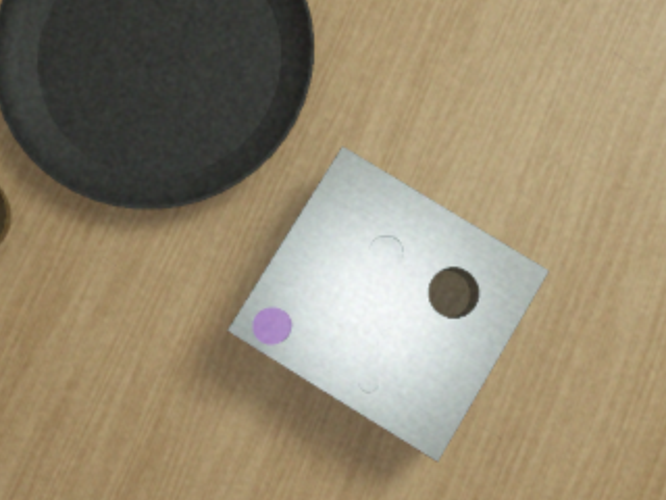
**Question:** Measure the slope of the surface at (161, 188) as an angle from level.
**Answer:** 26°

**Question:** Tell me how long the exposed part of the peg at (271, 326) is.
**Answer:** 1.2 centimetres

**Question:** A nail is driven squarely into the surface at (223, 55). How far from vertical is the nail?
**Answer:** 0°

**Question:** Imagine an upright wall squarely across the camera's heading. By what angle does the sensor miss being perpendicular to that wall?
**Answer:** 5°

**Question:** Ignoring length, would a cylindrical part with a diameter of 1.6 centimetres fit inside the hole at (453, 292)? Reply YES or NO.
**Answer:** YES

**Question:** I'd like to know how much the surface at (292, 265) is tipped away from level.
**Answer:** 0°

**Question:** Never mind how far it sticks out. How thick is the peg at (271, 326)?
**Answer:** 1.9 centimetres

